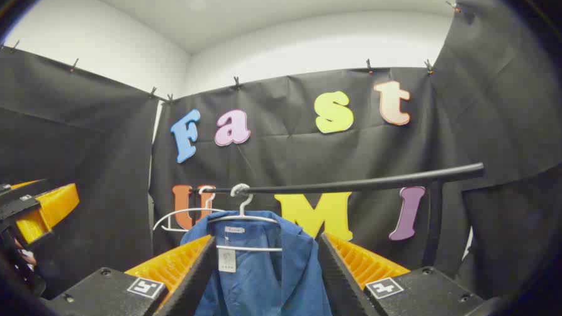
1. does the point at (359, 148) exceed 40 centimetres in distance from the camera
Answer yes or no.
Yes.
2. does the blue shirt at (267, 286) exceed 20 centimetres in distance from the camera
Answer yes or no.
Yes.
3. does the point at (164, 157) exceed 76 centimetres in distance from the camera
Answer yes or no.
Yes.
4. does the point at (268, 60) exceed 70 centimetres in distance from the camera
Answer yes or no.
Yes.
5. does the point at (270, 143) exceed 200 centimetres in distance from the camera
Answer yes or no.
No.
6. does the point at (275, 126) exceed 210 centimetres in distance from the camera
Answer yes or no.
No.
